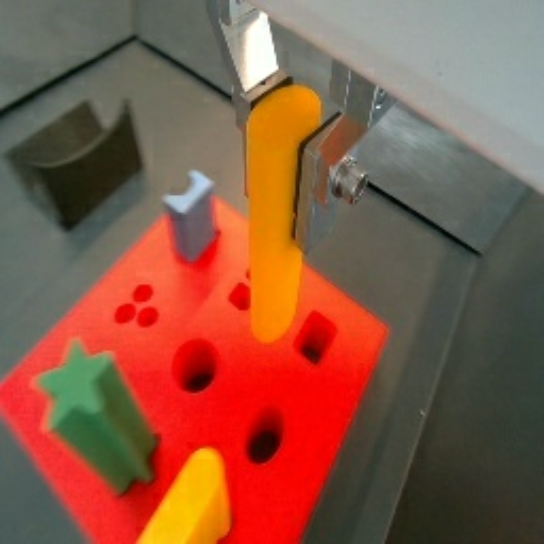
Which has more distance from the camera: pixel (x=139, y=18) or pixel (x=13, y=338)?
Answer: Pixel (x=139, y=18).
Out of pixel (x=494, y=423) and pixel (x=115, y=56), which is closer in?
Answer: Pixel (x=494, y=423).
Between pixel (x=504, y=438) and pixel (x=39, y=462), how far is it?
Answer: 315 millimeters.
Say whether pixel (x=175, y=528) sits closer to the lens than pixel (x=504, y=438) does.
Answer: Yes.
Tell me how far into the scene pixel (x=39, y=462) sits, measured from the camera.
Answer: 231 millimeters.
